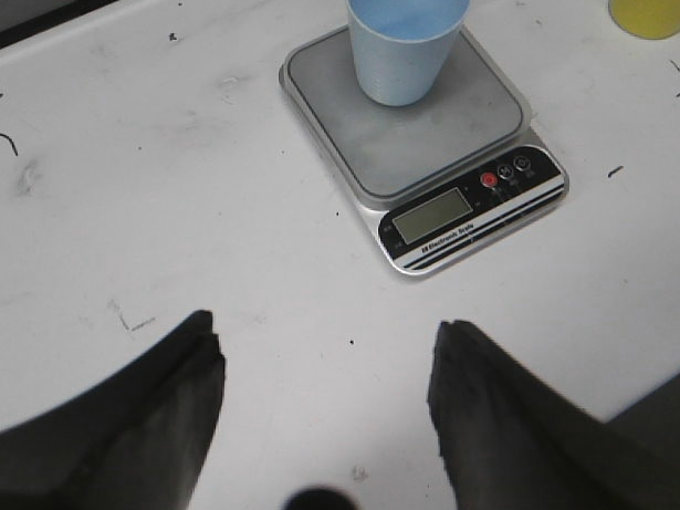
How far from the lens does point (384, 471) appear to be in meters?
0.344

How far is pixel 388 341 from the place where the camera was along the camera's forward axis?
371 millimetres

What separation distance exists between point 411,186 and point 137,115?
22.9 centimetres

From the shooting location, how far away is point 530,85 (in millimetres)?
441

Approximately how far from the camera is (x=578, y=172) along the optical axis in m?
0.414

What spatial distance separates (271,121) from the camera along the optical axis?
0.429 metres

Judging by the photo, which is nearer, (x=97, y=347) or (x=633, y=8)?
(x=97, y=347)

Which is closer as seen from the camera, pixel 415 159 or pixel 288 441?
pixel 288 441

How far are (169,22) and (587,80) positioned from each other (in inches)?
13.96

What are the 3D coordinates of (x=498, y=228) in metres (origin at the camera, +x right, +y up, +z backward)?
(0.110, 0.019, -0.378)

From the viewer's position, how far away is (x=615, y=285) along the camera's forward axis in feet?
1.262

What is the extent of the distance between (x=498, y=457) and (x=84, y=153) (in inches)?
16.26

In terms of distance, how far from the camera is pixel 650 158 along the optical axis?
1.373 ft

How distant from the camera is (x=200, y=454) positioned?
0.360 feet

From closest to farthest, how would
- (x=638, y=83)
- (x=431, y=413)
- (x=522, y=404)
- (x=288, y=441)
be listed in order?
(x=522, y=404) < (x=431, y=413) < (x=288, y=441) < (x=638, y=83)

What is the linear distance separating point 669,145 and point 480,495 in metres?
0.419

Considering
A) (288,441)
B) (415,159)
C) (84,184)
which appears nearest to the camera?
(288,441)

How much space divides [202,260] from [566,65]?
33.3 cm

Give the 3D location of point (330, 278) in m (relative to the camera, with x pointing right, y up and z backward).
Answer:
(-0.007, -0.016, -0.386)

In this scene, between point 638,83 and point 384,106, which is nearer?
point 384,106

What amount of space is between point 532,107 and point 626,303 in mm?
166

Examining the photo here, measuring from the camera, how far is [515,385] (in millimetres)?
89

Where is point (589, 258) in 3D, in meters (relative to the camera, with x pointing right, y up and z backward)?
(0.178, -0.002, -0.391)
